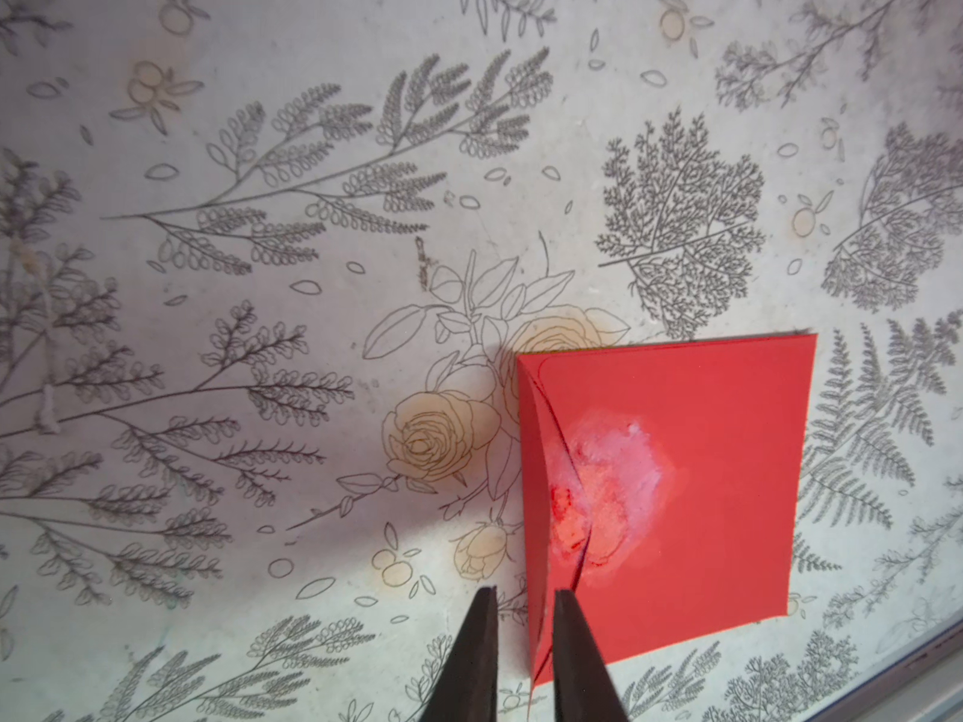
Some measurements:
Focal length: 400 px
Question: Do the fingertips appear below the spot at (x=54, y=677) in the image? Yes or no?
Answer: No.

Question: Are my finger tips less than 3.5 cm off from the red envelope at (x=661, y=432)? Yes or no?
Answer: No.

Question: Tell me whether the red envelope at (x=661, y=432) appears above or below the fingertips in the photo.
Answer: Above.

